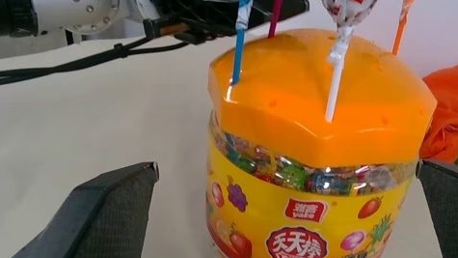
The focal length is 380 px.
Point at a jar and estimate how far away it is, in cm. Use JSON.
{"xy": [306, 190], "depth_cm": 20.4}
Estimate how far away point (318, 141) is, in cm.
18.6
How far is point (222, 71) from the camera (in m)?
0.223
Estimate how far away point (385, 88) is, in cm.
20.1
